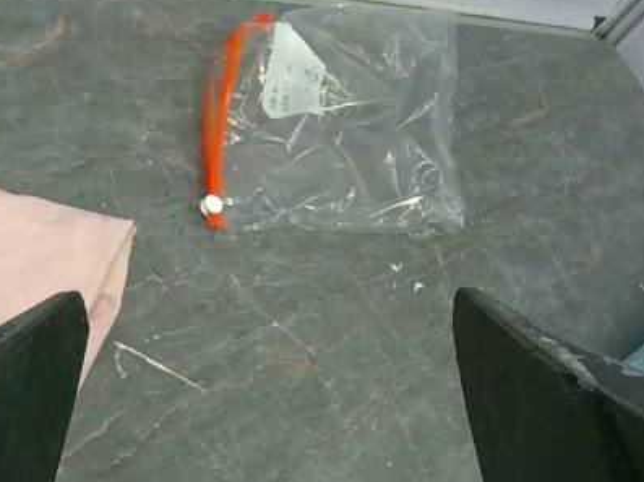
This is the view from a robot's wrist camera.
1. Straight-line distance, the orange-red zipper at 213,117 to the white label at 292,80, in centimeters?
8.0 cm
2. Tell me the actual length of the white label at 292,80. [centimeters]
About 7.8 cm, I think.
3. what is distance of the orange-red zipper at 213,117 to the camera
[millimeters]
The orange-red zipper at 213,117 sits about 530 mm away.
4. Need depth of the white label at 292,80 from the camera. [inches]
About 21.8 in from the camera.
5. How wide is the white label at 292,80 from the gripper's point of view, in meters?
About 0.051 m.
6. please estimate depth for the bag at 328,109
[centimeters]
I'd estimate 56.2 cm.
